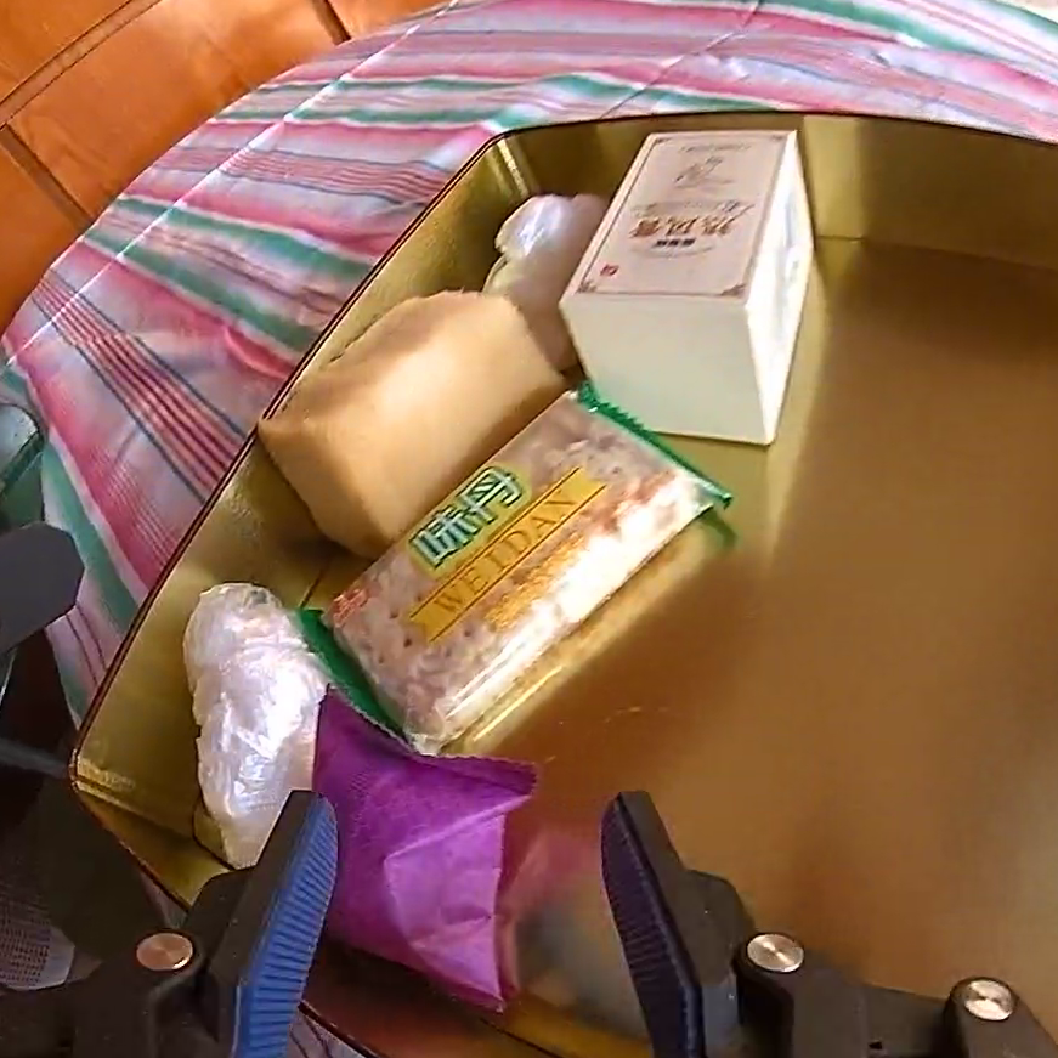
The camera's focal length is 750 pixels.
Question: If pixels are streamed from the bottom row upward, does the purple packet located at (430,856) arrive before the tan sponge block located at (406,418)?
Answer: yes

Question: Ranked by vertical place in the image, with rank 1 nearest the top edge, which of the Weidan cracker pack or the purple packet located at (430,856) has the lower-numbered rank?
Answer: the Weidan cracker pack

Question: Which side of the frame, left or right, holds the white box located at (697,296)?
Answer: right

Question: If a spotlight crossed the photo starting at the right edge, would it light the gold metal tray located at (1031,637) after or before lighting the centre?
Answer: before

